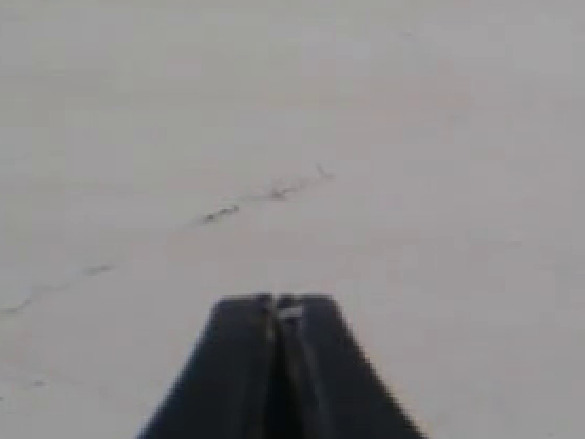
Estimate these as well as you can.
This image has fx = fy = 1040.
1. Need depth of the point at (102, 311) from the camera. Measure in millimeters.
About 339 mm.
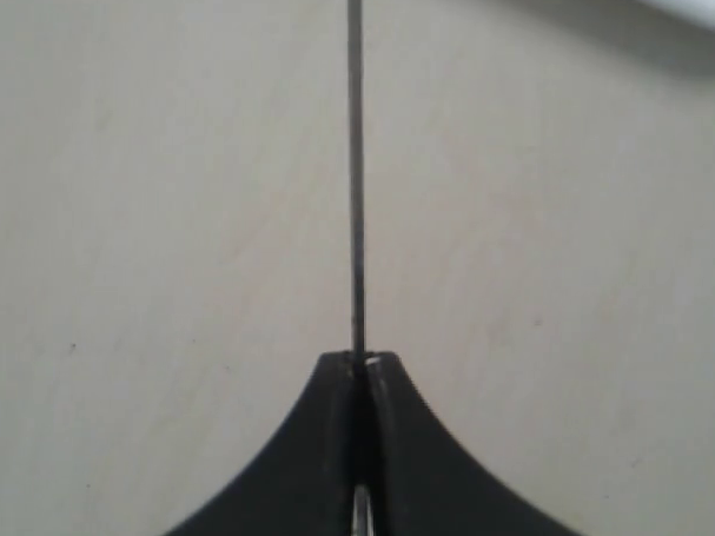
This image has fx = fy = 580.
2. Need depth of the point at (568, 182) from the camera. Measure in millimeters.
About 206 mm.
